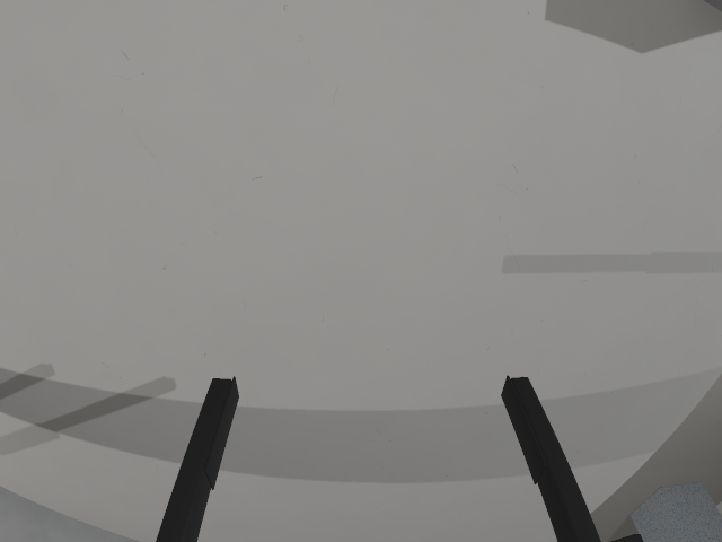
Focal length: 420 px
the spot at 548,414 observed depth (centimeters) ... 30
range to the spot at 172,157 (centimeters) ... 19
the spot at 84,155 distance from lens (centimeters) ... 18
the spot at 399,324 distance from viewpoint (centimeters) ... 24
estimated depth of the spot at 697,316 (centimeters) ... 26
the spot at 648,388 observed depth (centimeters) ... 30
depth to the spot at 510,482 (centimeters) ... 34
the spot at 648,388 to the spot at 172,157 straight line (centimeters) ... 40
